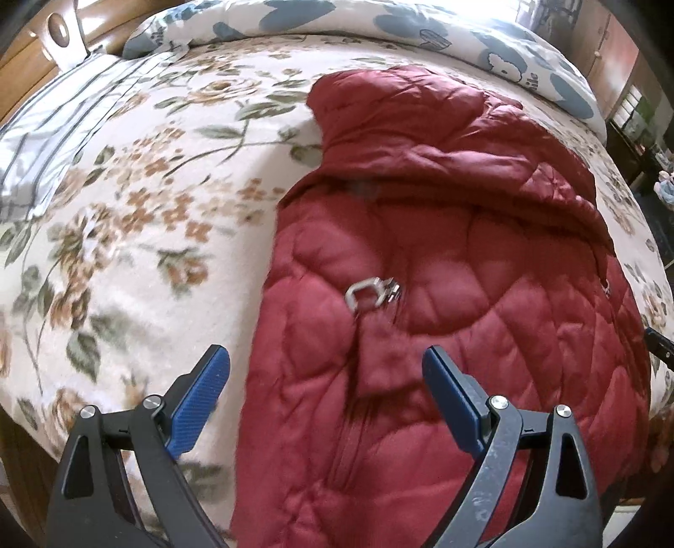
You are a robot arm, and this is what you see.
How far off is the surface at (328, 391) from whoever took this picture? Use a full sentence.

The distance between the lens and the surface at (328, 391) is 13.3 cm.

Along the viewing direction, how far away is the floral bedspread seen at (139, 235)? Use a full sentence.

The camera is separated from the floral bedspread seen at (139, 235) by 21.9 cm.

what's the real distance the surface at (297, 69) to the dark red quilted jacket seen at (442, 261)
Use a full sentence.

Between the surface at (297, 69) and the dark red quilted jacket seen at (442, 261), the distance is 47.0 cm.

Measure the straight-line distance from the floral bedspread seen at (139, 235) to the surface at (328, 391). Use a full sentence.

distance from the floral bedspread seen at (139, 235) to the surface at (328, 391) is roughly 23.7 cm

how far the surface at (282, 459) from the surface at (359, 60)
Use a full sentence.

The distance separating the surface at (282, 459) and the surface at (359, 60) is roughly 65.8 cm.

